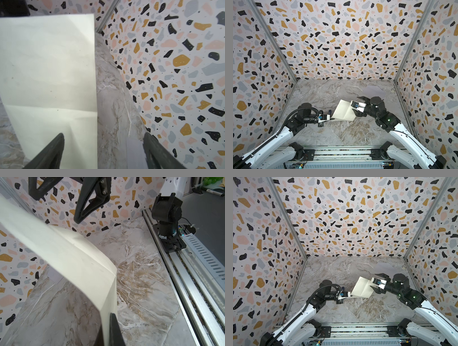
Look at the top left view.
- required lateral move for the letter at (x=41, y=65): left
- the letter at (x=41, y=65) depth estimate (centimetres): 9.7
